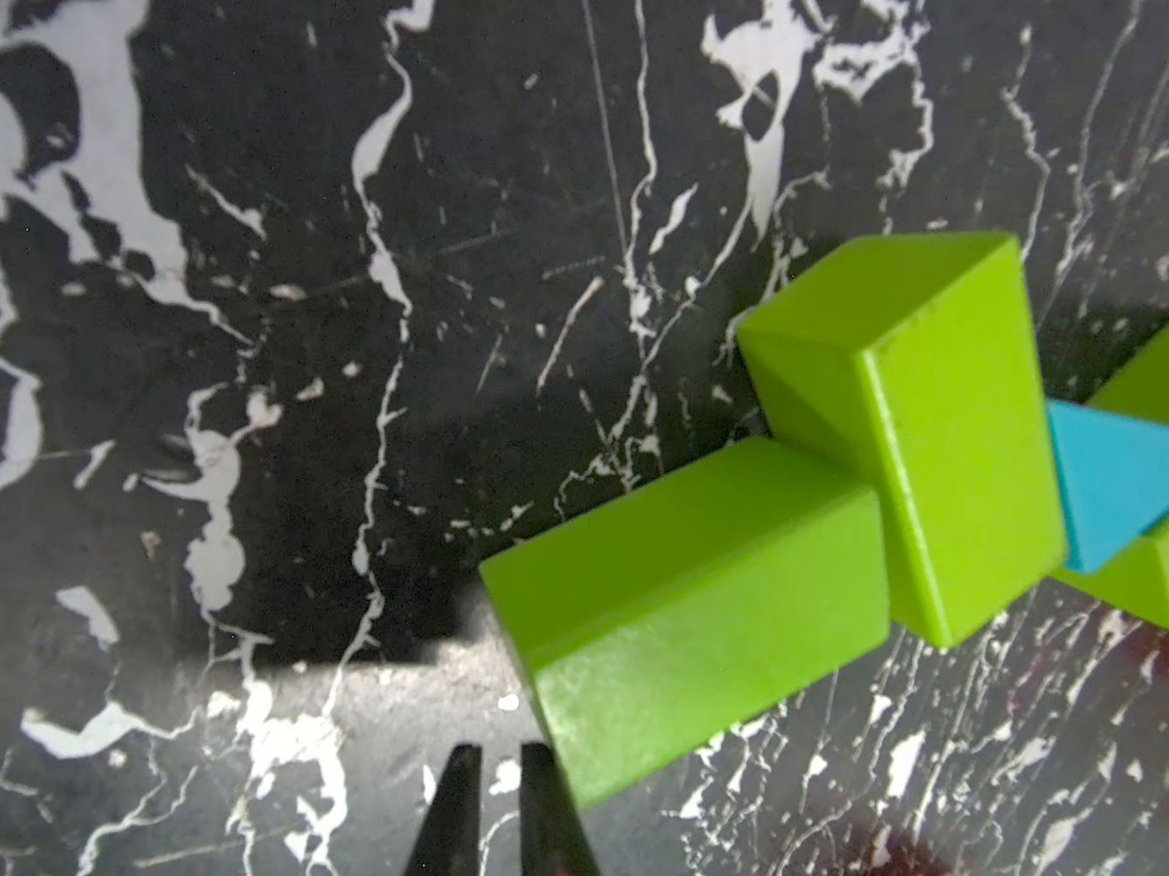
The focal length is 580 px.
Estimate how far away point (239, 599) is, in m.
0.094
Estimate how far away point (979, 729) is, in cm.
15.6
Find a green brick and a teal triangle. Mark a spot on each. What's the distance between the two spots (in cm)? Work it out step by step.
Green brick: at (688, 607), depth ≈ 8.3 cm
Teal triangle: at (1127, 491), depth ≈ 10.0 cm
Difference across the image ≈ 8.3 cm
Depth difference = 10.0 - 8.3 = 1.7 cm
Straight-line distance = sqrt(difference across the image^2 + depth difference^2) = sqrt(8.3^2 + 1.7^2) = 8.5 cm
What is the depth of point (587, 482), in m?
0.104
